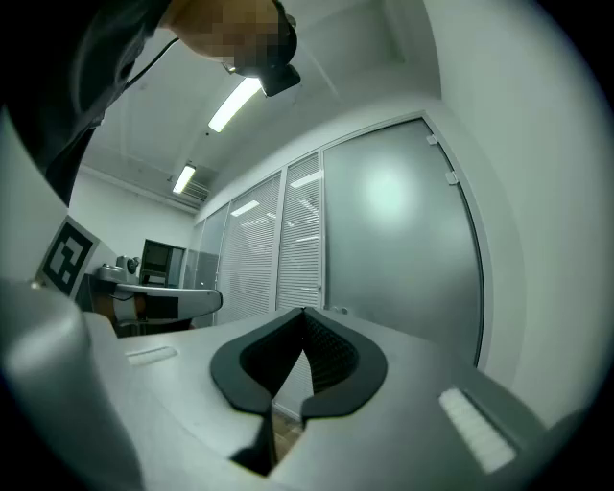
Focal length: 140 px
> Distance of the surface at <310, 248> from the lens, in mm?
The surface at <310, 248> sits about 1021 millimeters away.
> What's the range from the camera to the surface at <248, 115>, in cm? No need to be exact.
Roughly 187 centimeters.
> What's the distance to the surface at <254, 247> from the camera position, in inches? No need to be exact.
Close to 55 inches.
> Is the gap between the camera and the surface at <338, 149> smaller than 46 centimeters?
No.
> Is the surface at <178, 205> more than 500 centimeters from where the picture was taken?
No.
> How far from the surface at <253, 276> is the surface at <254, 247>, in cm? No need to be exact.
I get 28 centimeters.
